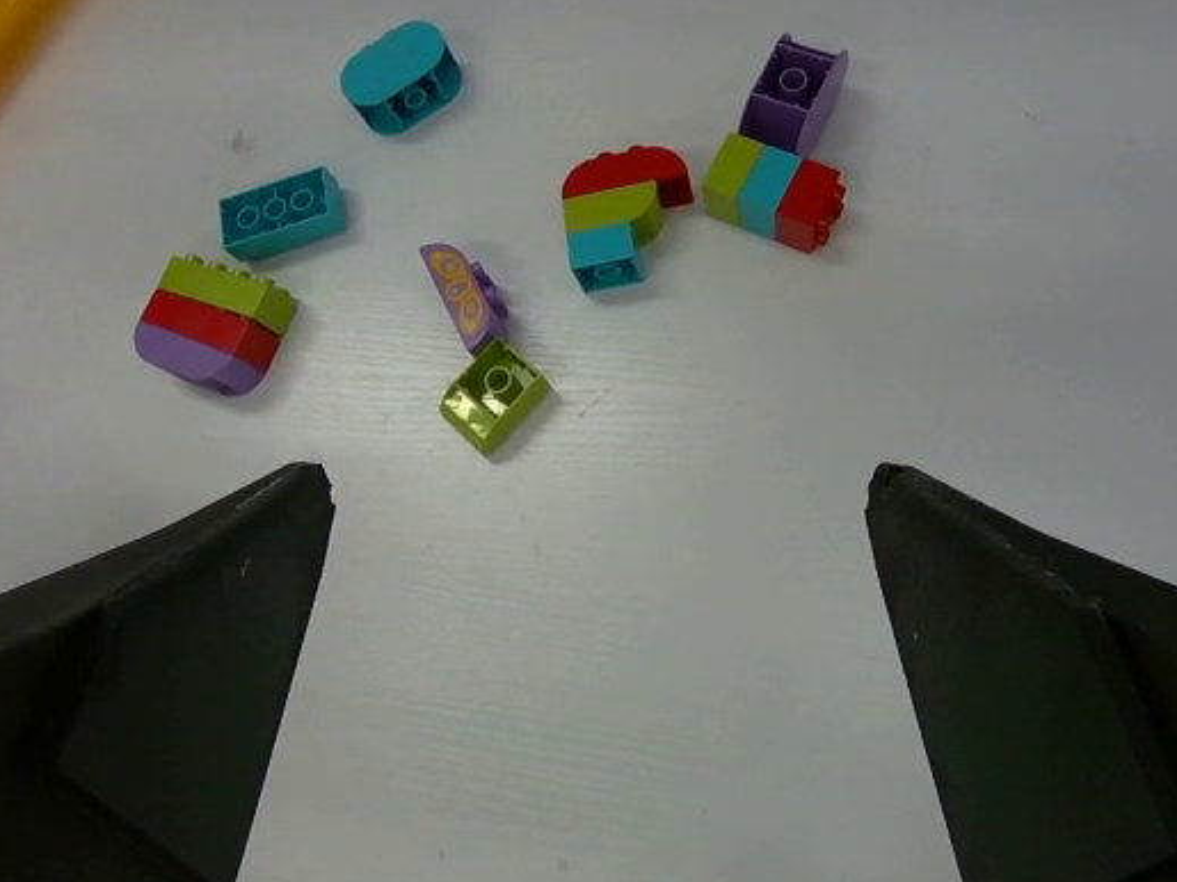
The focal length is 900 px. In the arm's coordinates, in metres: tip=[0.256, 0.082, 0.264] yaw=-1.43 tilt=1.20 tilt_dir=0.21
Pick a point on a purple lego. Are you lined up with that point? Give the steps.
Purple lego: pixel (796, 92)
Where the gripper would land if lowered vertically: (716, 602)
Error right in the image ≈ 0.052 m
Error up in the image ≈ 0.230 m
Image right, in the arm's axes = (cos(yaw), sin(yaw)) = (cos(-1.43), sin(-1.43)) = (0.140, -0.990)
Image up, in the arm's axes = (-sin(yaw), cos(yaw)) = (0.990, 0.140)
Move = error right × image right + error up × image up = 0.052 × (0.140, -0.990) + 0.230 × (0.990, 0.140) = (0.235, -0.019) m
Goal = tip + move = (0.256, 0.082) + (0.235, -0.019) = (0.491, 0.063) m
Distance to move = √(0.235² + (-0.019)²) = 0.236 m
Lined up (within 0.02 m)? 0.236 ≥ 0.02, so no
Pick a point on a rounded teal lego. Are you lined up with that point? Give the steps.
Rounded teal lego: pixel (405, 76)
Where the gripper would land if lowered vertically: (716, 602)
Error right in the image ≈ -0.151 m
Error up in the image ≈ 0.273 m
Image right, in the arm's axes = (cos(yaw), sin(yaw)) = (cos(-1.43), sin(-1.43)) = (0.140, -0.990)
Image up, in the arm's axes = (-sin(yaw), cos(yaw)) = (0.990, 0.140)
Move = error right × image right + error up × image up = -0.151 × (0.140, -0.990) + 0.273 × (0.990, 0.140) = (0.249, 0.188) m
Goal = tip + move = (0.256, 0.082) + (0.249, 0.188) = (0.505, 0.270) m
Distance to move = √(0.249² + 0.188²) = 0.312 m
Lined up (within 0.02 m)? 0.312 ≥ 0.02, so no
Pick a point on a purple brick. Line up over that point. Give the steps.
Purple brick: pixel (186, 359)
Where the gripper would land if lowered vertically: (716, 602)
Error right in the image ≈ -0.258 m
Error up in the image ≈ 0.119 m
Image right, in the arm's axes = (cos(yaw), sin(yaw)) = (cos(-1.43), sin(-1.43)) = (0.140, -0.990)
Image up, in the arm's axes = (-sin(yaw), cos(yaw)) = (0.990, 0.140)
Move = error right × image right + error up × image up = -0.258 × (0.140, -0.990) + 0.119 × (0.990, 0.140) = (0.082, 0.272) m
Goal = tip + move = (0.256, 0.082) + (0.082, 0.272) = (0.338, 0.354) m
Distance to move = √(0.082² + 0.272²) = 0.284 m
Lined up already (within 0.02 m)? 0.284 ≥ 0.02, so no
